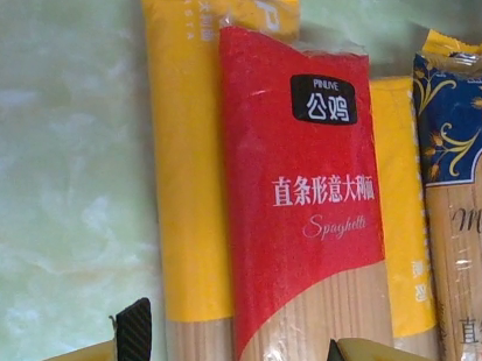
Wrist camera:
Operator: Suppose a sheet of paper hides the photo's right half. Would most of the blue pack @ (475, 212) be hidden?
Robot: yes
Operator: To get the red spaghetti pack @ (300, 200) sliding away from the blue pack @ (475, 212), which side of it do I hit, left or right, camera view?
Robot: right
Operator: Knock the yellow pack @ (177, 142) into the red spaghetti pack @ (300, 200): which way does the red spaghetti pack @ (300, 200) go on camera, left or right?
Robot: right
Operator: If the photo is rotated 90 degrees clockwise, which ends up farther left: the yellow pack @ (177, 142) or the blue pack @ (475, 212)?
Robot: the blue pack
